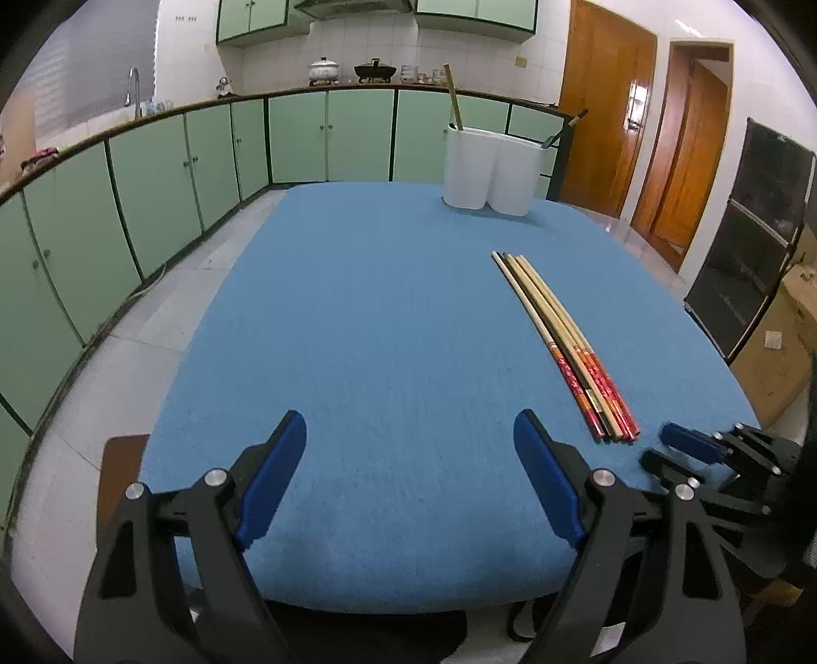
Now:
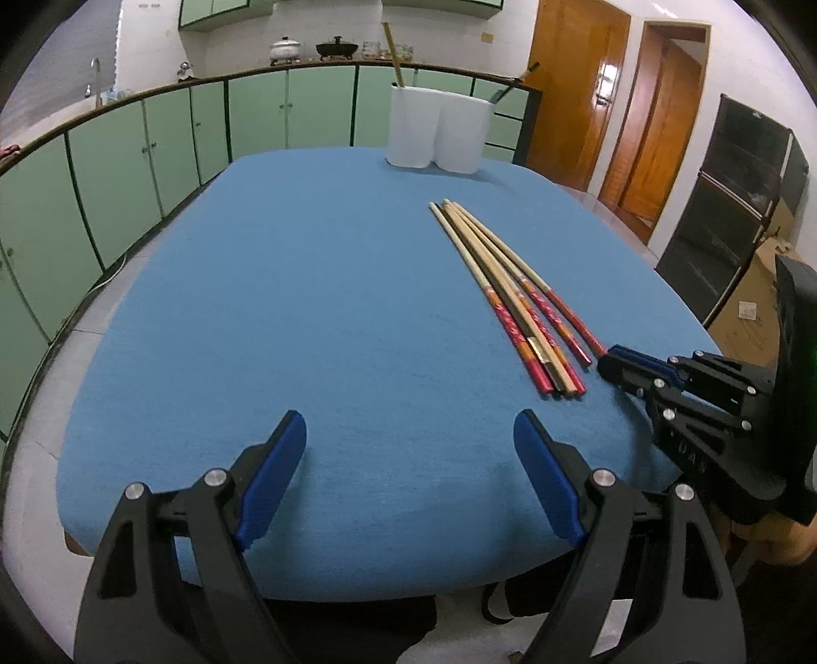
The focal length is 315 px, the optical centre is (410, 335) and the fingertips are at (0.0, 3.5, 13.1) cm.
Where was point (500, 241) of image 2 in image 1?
[559, 296]
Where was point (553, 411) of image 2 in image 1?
[601, 452]
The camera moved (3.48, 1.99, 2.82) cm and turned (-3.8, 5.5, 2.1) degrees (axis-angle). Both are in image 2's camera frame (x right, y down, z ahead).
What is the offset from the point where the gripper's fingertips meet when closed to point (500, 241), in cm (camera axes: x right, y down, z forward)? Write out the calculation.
Same point in image 1: (559, 296)
Lens distortion: small
Without the rotation = (559, 296) rotated by (3.8, -5.5, -2.1) degrees = (523, 272)
Shift in y = 272 - 241 = 31 px
Pixels from centre = 272 - 335 = -63 px
Depth = (focal length * move down - pixels from centre * move ahead) / shift = (315 * 1.99 - (-63) * 2.82) / 31 = (626.85 - (-177.66)) / 31 = 804.51 / 31 = 26.0 cm
Right of the camera ~ 7.9 cm
Down from the camera ~ -8.2 cm
From the fingertips = (right, down, depth) - fingertips = (7.9, -8.2, 26.0) - (0.0, 3.5, 13.1) = (7.9, -11.7, 12.9) cm
Between the fingers? no
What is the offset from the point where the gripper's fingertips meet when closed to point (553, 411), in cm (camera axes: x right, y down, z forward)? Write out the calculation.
Same point in image 1: (601, 452)
Lens distortion: too large to triangulate
Depth by eye ~ 15.4 cm
Right of the camera ~ 7.7 cm
Down from the camera ~ 4.1 cm
From the fingertips = (right, down, depth) - fingertips = (7.7, 4.1, 15.4) - (0.0, 3.5, 13.1) = (7.7, 0.6, 2.3) cm
Between the fingers? no
